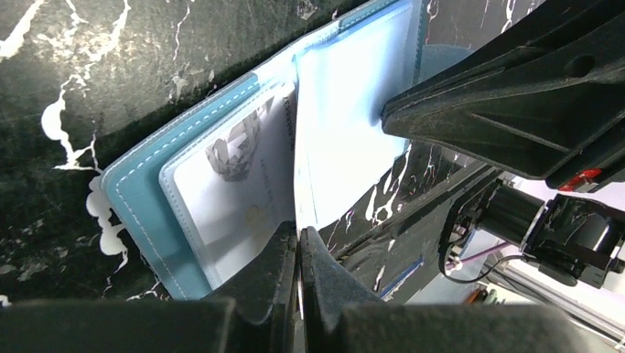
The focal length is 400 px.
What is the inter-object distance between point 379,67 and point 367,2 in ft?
0.09

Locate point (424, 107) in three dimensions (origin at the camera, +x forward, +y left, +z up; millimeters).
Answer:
(180, -50, 31)

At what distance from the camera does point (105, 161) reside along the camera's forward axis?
107 millimetres

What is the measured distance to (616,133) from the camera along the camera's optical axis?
0.509 feet

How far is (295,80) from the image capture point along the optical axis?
14.2cm

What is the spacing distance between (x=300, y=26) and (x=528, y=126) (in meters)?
0.11

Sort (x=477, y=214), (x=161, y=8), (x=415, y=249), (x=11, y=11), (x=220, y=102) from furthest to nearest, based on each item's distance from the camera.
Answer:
(x=477, y=214) → (x=415, y=249) → (x=220, y=102) → (x=161, y=8) → (x=11, y=11)

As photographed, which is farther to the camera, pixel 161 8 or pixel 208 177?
pixel 208 177

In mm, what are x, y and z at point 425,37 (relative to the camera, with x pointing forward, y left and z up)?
(214, -61, 75)

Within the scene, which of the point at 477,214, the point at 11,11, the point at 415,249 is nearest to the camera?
the point at 11,11

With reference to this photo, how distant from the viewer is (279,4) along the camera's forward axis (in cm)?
13.0

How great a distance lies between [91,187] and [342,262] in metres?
0.19

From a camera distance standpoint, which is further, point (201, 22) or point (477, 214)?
point (477, 214)

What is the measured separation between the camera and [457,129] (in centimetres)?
18.8

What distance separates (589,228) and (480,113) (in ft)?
1.05

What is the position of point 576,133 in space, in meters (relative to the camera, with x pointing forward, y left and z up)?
(0.166, -0.109, 0.018)

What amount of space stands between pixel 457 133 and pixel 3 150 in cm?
17.4

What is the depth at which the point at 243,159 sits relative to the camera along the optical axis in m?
0.14

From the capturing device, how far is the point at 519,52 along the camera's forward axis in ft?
0.52

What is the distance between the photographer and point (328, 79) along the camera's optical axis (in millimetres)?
154

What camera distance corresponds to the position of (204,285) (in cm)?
14.8

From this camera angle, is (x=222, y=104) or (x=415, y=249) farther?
(x=415, y=249)

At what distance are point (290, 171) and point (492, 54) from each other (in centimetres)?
9.7
